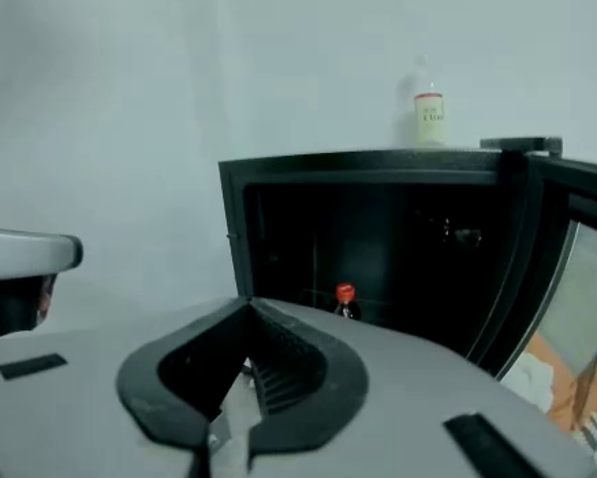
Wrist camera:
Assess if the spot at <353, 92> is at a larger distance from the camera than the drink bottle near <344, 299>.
yes
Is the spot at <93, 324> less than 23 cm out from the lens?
no
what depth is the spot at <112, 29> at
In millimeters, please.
The spot at <112, 29> sits about 222 mm away.
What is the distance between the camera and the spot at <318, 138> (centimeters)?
Maybe 53.9 cm.
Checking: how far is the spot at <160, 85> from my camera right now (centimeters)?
Around 41.1 cm.
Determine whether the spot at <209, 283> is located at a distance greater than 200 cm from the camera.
no
